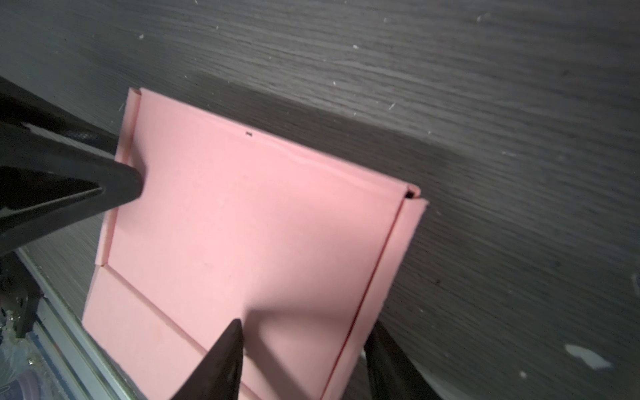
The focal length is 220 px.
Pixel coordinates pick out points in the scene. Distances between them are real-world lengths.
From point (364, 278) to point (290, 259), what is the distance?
0.028 m

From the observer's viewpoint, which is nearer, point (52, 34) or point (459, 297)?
point (459, 297)

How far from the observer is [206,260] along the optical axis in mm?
103

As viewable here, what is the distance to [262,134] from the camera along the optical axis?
0.091m

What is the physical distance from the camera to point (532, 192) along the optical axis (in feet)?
0.300

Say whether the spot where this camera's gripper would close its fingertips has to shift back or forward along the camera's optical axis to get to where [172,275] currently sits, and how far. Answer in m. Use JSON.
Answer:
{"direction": "forward", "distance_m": 0.018}

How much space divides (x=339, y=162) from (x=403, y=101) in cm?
5.8

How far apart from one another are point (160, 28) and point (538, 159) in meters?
0.249

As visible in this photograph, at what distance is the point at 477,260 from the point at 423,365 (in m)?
0.053

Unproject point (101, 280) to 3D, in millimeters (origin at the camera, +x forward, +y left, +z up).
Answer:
(134, 122, -44)

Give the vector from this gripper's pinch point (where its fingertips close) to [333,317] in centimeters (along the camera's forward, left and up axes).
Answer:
(-1.4, -1.1, 1.2)

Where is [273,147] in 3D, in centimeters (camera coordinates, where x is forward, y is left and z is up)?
(8.9, 1.3, 2.0)

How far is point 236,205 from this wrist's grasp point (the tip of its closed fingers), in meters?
0.057

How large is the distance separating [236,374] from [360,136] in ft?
0.350

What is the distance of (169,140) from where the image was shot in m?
0.112

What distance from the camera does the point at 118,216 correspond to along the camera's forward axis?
5.09 inches

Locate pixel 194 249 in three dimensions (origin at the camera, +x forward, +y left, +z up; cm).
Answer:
(10.6, 5.3, -2.1)

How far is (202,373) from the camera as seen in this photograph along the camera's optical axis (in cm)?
6.2

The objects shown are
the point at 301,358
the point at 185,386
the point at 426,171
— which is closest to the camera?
the point at 185,386

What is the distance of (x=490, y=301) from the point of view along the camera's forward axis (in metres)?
0.097

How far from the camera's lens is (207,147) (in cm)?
10.2

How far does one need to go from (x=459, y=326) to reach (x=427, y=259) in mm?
30

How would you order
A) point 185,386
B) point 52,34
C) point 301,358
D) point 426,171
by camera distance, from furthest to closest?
point 52,34 → point 426,171 → point 301,358 → point 185,386

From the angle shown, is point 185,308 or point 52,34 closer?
point 185,308

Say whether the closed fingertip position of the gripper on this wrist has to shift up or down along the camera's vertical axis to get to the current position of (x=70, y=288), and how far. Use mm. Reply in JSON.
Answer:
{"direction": "down", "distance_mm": 34}

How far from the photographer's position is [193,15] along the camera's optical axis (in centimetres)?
16.1

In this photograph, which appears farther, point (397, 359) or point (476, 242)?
point (476, 242)
